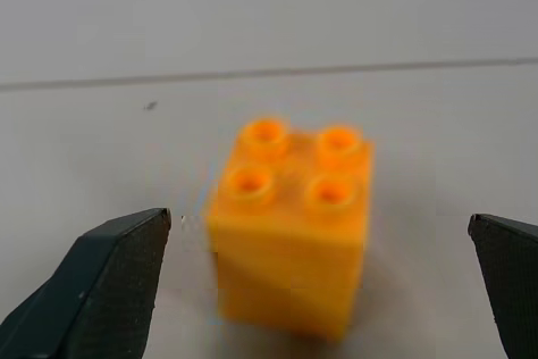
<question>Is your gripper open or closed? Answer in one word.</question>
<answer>Open</answer>
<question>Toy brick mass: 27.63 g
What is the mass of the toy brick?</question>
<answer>27.63 g</answer>
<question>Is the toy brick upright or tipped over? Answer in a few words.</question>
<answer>Upright, studs facing up</answer>
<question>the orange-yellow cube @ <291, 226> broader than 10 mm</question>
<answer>yes</answer>
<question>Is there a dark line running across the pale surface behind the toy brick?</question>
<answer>Yes, a dark line runs across the surface behind it.</answer>
